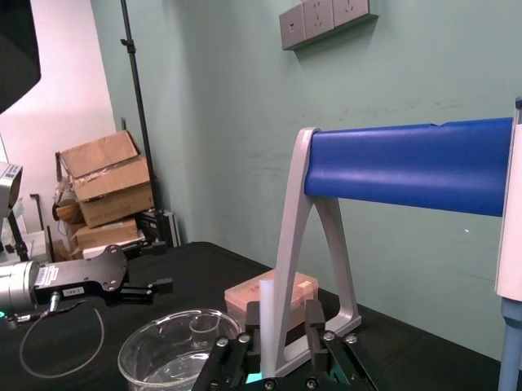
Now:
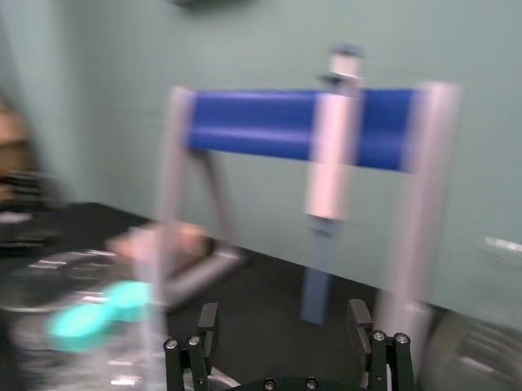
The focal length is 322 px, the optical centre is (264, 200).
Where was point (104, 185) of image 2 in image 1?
[217, 224]
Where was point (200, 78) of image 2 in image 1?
[312, 120]
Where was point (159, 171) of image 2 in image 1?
[268, 213]
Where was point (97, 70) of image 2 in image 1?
[216, 120]
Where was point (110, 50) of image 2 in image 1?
[228, 100]
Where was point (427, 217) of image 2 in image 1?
out of view
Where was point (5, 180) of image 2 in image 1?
[138, 218]
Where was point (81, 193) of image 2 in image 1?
[196, 231]
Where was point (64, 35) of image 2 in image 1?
[191, 92]
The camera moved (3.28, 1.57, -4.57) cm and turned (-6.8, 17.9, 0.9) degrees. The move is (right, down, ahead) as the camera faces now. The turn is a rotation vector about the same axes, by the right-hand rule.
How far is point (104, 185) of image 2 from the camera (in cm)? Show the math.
Match in image 1: (217, 224)
Lens distortion: small
With the camera's turn undone = (217, 224) rotated by (6.8, -17.9, -0.9) degrees = (106, 188)
Parallax in y = 188 - 185 = 3 px, too small to triangulate
Depth ≈ 134.3 cm
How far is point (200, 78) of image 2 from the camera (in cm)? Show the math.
Match in image 1: (312, 120)
Lens distortion: small
With the camera's turn undone = (312, 120) rotated by (6.8, -17.9, -0.9) degrees = (209, 77)
Parallax in x = 209 - 200 = 9 px, too small to triangulate
Depth ≈ 86.4 cm
